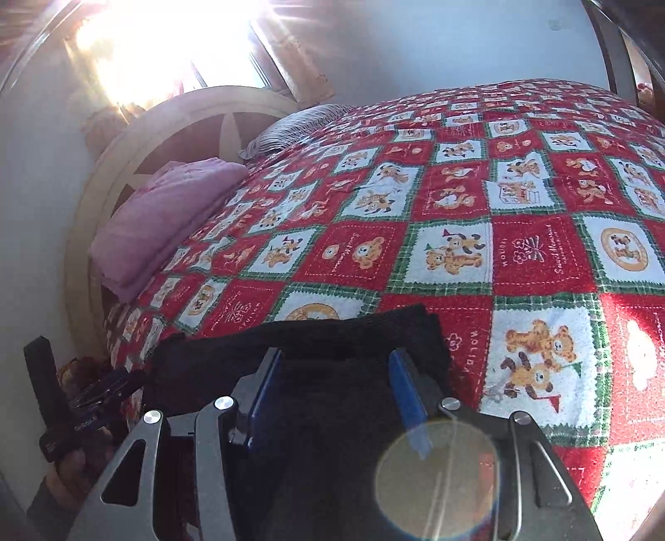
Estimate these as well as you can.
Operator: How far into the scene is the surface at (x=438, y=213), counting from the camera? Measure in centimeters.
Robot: 24.0
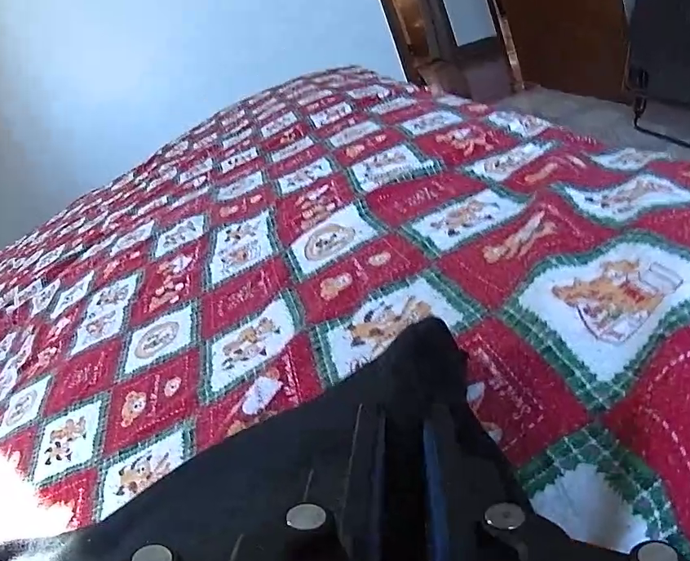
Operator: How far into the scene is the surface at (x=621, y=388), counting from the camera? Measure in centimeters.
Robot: 15.1
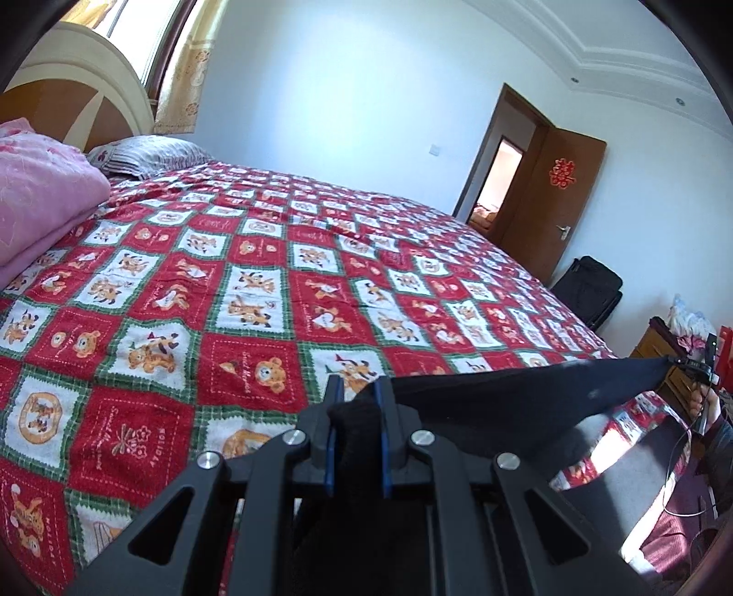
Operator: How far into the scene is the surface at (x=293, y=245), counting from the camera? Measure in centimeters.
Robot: 47.2
